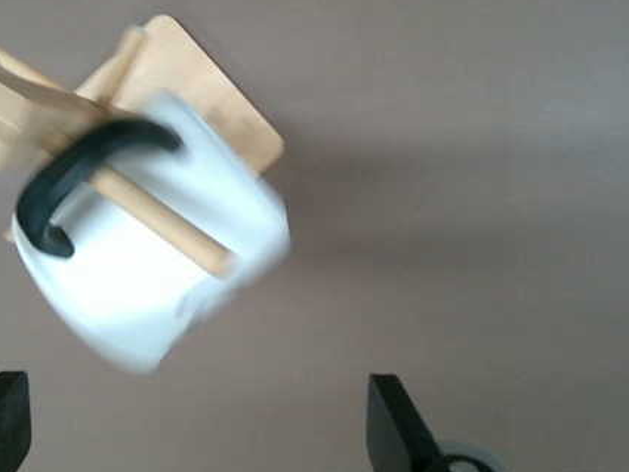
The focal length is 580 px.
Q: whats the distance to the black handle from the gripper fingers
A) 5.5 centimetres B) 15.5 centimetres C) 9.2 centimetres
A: C
